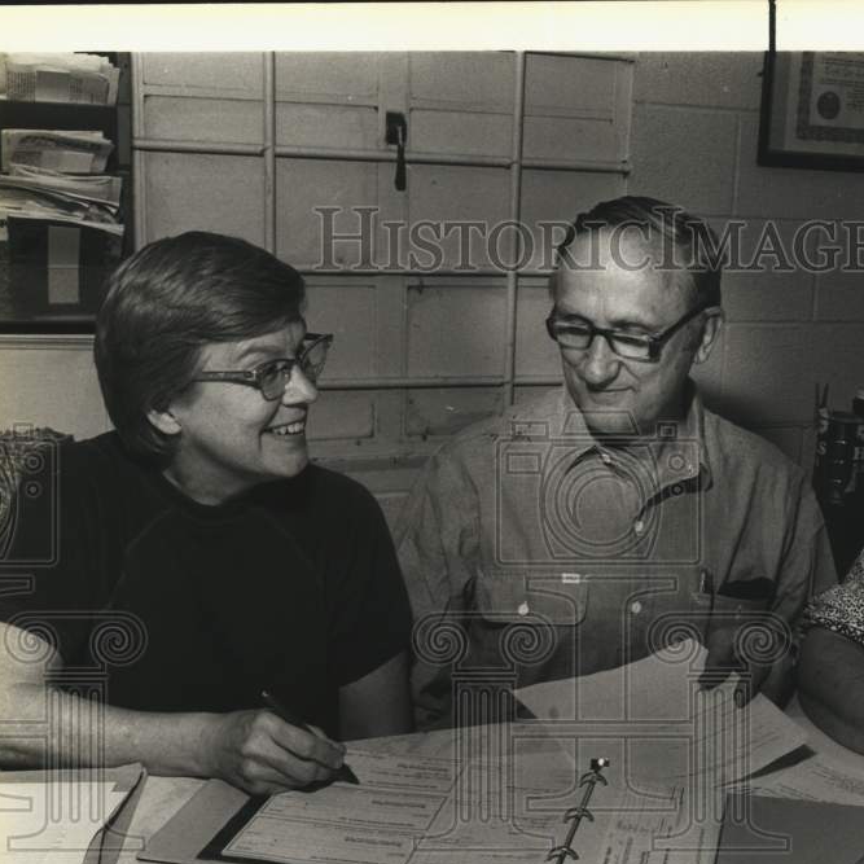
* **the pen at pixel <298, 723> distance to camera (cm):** 131
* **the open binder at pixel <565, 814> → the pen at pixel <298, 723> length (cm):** 20
